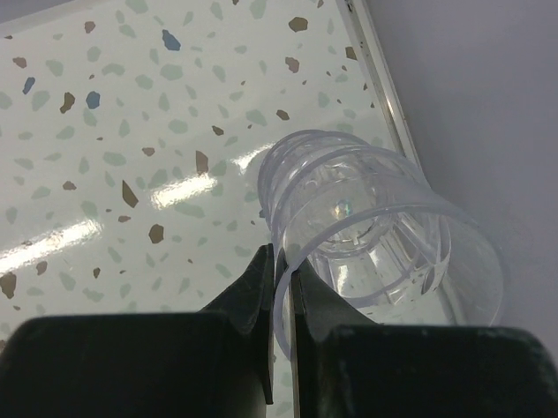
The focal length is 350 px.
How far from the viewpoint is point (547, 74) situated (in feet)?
0.78

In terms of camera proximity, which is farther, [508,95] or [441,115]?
[441,115]

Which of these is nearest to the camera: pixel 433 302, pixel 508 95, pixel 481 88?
pixel 508 95

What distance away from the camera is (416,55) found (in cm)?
35.7

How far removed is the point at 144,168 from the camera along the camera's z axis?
332mm

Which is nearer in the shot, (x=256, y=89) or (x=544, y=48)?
(x=544, y=48)

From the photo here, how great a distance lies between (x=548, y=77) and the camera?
23.7 cm

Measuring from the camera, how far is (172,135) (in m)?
0.33

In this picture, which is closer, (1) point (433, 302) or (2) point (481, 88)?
(2) point (481, 88)

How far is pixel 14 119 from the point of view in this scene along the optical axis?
31.2 cm

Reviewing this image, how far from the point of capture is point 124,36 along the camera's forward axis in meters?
0.32

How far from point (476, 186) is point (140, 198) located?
333 mm

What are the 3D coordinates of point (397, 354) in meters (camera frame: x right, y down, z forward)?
(0.011, 0.013, 0.032)

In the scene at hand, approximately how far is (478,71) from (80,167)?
14.35 inches

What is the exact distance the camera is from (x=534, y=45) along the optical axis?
23.9 centimetres

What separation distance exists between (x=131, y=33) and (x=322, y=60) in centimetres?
18.1

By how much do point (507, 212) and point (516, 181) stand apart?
3.7cm

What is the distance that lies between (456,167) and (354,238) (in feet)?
0.92

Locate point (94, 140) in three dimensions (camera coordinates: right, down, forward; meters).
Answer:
(-0.170, -0.063, 0.323)

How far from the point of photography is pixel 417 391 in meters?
0.03

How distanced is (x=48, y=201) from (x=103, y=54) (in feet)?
0.47

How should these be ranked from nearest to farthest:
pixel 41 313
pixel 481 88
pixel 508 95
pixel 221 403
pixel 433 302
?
pixel 221 403 < pixel 508 95 < pixel 481 88 < pixel 41 313 < pixel 433 302

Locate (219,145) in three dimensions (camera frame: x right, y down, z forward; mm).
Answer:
(-58, -62, 341)
